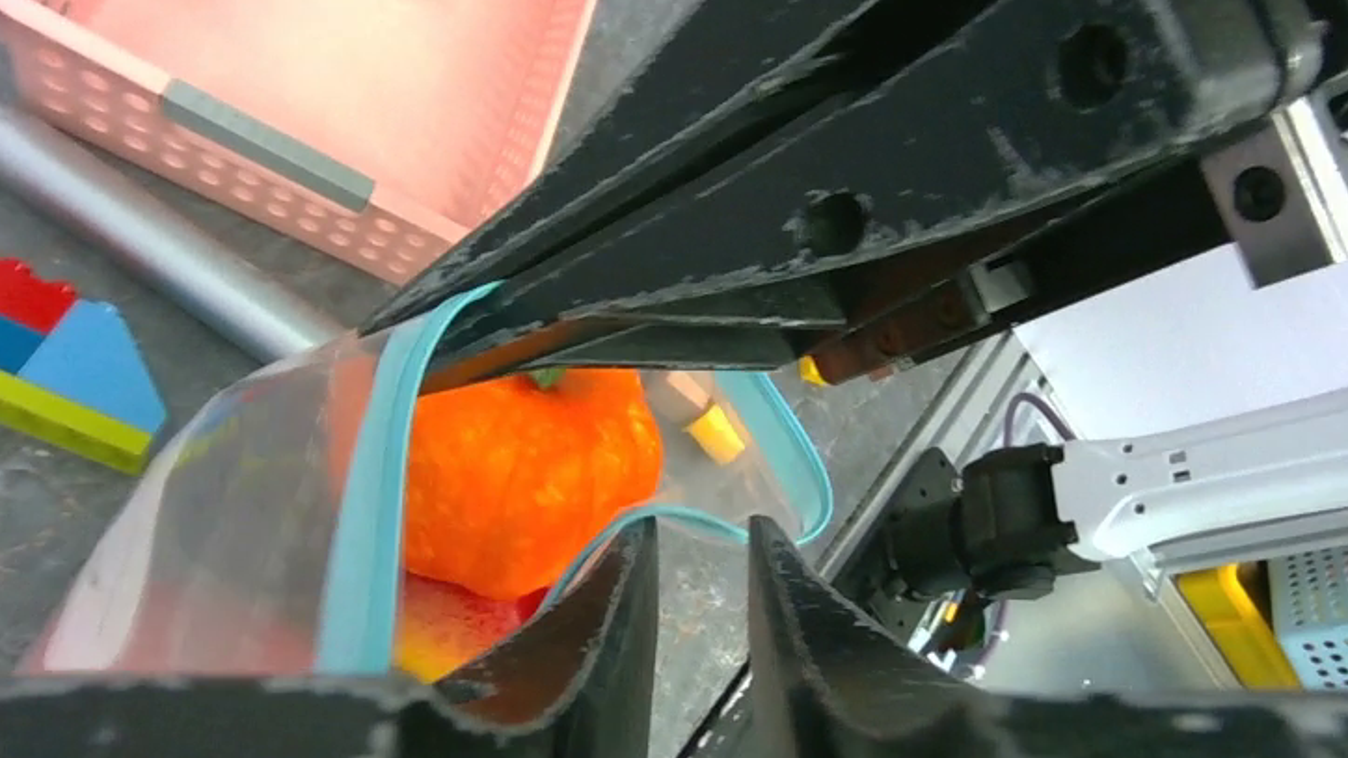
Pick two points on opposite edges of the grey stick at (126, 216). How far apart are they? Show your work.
True size ≈ 3.1 cm
Edges: (104, 250), (145, 190)
Size in pixels = √((145 - 104)² + (250 - 190)²) = 73 px
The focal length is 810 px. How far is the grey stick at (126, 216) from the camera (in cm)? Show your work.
Distance = focal length · true size / size in pixels = 810 · 3.1 / 73 = 34.4 cm
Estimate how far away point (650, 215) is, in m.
0.11
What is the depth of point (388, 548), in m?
0.10
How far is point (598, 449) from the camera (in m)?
0.19
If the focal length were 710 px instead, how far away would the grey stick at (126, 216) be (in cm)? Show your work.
Distance = focal length · true size / size in pixels = 710 · 3.1 / 73 = 30.2 cm
